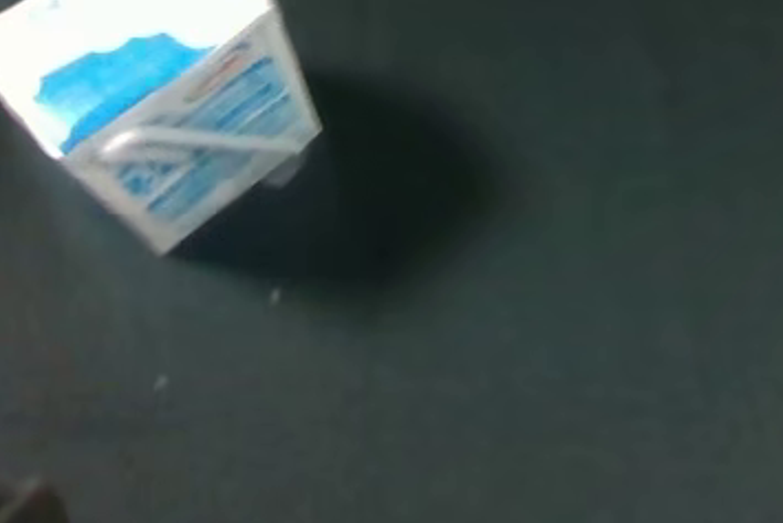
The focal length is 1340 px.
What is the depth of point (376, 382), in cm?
41.7
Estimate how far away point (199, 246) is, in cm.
42.5
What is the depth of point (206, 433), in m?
0.409
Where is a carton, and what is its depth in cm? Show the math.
Position in the image: (144, 67)
Opposite edges: (51, 155), (274, 4)
Size in the image = √((274 - 51)² + (155 - 4)²) = 269 px
Real size ≈ 6.4 cm
Distance from the camera = focal length × real size / size in the image = 1340 × 6.4 / 269 = 31.9 cm
